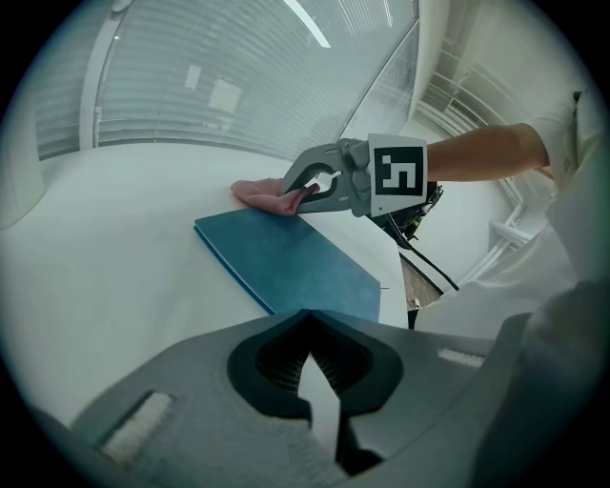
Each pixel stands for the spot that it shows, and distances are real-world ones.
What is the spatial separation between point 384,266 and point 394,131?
2578 mm

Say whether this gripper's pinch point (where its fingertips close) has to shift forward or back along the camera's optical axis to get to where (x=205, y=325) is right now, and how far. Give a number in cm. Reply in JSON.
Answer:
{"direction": "back", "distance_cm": 2.9}

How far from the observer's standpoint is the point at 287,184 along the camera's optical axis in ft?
0.63

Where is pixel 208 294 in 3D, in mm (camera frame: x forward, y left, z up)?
(97, 78, -42)

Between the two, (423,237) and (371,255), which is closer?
(371,255)

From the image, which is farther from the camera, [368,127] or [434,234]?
[434,234]

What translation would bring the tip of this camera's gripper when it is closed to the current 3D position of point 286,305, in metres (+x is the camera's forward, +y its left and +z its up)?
(0.010, 0.026, -0.004)

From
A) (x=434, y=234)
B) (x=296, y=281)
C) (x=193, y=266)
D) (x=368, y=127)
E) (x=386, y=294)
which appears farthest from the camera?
(x=434, y=234)

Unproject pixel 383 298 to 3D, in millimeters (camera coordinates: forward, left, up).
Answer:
(210, -125, -95)

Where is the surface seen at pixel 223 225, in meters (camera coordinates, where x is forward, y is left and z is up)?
(0.147, 0.093, 0.017)

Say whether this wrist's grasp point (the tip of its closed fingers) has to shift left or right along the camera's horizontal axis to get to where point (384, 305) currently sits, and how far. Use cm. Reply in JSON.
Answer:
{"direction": "right", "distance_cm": 11.3}

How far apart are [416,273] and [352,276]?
12.035ft

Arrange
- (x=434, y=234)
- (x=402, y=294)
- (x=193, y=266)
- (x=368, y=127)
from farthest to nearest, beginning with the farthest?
(x=434, y=234) → (x=368, y=127) → (x=402, y=294) → (x=193, y=266)

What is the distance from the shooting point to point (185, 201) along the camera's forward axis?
14.7 centimetres

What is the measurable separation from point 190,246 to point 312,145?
79.3cm

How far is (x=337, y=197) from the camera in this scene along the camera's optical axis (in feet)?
0.61

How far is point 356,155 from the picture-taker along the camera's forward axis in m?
0.14

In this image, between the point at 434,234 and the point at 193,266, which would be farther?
the point at 434,234

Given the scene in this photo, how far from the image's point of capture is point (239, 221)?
16.5 cm

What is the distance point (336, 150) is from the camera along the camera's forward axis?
6.39 inches

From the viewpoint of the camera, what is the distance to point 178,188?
155 millimetres

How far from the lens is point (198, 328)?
0.08 metres

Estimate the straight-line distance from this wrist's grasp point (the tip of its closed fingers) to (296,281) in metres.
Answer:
0.04

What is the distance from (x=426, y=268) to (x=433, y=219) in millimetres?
1077

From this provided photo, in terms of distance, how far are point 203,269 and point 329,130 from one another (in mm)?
909

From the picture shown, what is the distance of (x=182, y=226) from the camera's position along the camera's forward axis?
0.405 feet

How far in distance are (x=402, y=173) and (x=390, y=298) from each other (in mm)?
200
